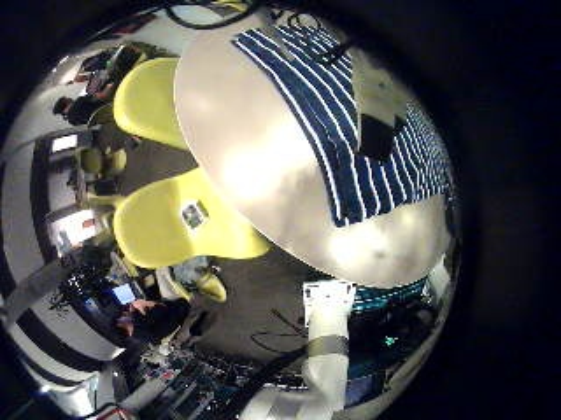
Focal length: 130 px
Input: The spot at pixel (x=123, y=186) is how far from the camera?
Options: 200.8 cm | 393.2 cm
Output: 200.8 cm
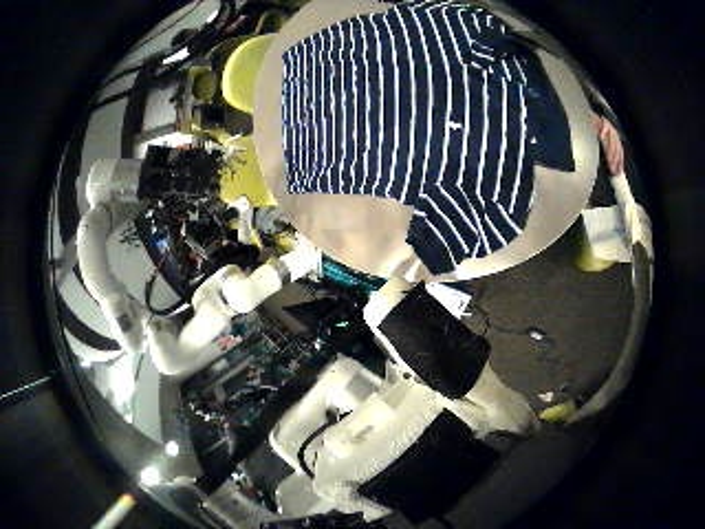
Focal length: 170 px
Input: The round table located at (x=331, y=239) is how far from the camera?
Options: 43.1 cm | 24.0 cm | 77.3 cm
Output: 43.1 cm
